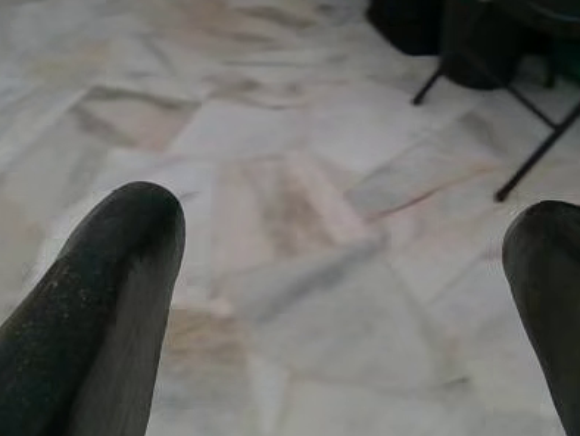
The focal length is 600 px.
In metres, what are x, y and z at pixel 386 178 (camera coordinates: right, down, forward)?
(0.208, -0.084, 1.290)

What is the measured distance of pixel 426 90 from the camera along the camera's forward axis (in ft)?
4.887

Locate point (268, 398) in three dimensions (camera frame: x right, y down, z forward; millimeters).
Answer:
(-32, 268, 904)

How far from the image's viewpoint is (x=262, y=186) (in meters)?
1.253

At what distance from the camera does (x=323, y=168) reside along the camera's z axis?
130.8 centimetres

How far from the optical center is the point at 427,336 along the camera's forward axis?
991 mm

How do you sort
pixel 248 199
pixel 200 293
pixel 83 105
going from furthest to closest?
1. pixel 83 105
2. pixel 248 199
3. pixel 200 293

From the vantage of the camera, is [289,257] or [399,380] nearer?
[399,380]

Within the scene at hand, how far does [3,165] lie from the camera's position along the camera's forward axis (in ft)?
4.184

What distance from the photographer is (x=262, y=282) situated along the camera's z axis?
41.77 inches

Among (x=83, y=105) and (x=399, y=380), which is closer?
(x=399, y=380)

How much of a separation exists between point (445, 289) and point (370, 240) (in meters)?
0.171

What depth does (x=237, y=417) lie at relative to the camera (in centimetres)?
88.2

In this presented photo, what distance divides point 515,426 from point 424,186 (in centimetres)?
54.2

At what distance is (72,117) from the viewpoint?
1415 millimetres

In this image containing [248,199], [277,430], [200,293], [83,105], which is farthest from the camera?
[83,105]

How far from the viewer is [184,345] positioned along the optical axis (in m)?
0.962

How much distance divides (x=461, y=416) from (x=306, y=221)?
463mm

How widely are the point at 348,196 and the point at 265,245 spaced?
22.1cm

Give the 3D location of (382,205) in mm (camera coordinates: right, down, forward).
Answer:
(188, -25, 1224)

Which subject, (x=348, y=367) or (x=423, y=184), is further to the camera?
(x=423, y=184)

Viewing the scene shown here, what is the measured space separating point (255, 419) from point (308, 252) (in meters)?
0.340

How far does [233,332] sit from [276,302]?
91 mm
